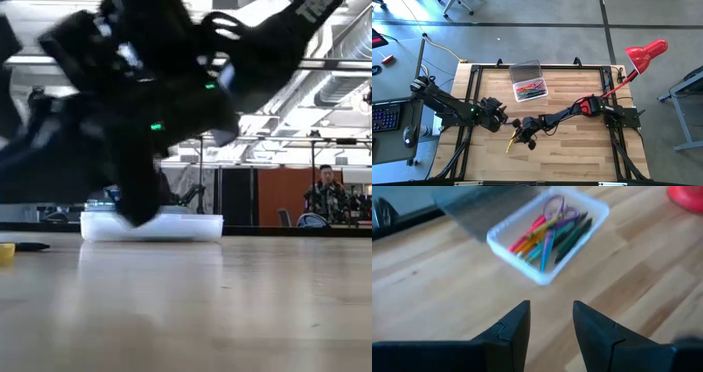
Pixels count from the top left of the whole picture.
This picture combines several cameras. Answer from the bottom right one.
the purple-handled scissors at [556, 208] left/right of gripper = right
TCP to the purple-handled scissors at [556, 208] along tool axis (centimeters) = 30.6
